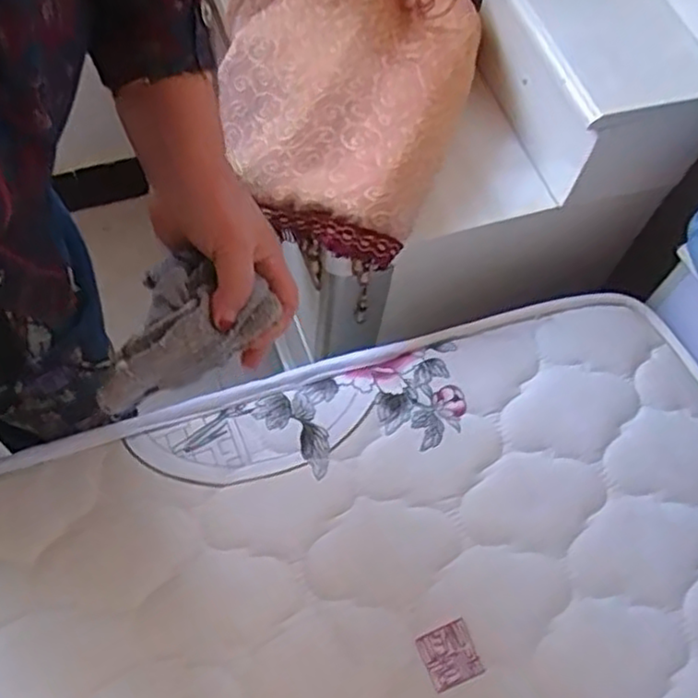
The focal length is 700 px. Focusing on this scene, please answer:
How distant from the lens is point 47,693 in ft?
1.786

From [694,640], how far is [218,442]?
450 mm

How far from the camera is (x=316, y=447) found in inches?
26.38

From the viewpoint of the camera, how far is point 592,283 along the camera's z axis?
872mm

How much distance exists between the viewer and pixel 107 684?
21.57 inches

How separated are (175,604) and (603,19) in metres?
0.749

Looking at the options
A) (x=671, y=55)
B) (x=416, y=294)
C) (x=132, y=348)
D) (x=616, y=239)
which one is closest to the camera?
(x=132, y=348)

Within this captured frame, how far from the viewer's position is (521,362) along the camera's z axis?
739mm

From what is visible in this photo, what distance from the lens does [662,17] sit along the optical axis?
0.730m

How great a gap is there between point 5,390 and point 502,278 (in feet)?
2.021

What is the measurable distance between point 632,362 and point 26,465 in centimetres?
61.2

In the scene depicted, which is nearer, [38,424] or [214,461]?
[214,461]

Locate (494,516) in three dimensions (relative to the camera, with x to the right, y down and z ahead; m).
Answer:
(0.135, 0.156, 0.657)

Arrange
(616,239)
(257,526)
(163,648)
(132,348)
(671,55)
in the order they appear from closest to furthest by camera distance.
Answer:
(132,348) → (163,648) → (257,526) → (671,55) → (616,239)

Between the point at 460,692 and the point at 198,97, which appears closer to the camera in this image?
the point at 198,97

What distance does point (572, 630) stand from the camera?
60.5 centimetres

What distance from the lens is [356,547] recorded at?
627mm

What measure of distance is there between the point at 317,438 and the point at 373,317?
20.5cm

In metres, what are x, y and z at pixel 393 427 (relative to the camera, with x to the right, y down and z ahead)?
(0.043, 0.077, 0.689)

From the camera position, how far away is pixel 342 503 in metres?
0.647

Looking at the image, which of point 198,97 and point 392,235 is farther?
point 392,235

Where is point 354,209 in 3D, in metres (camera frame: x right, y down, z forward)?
(0.004, -0.127, 0.655)

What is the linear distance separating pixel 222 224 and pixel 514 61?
45.8cm
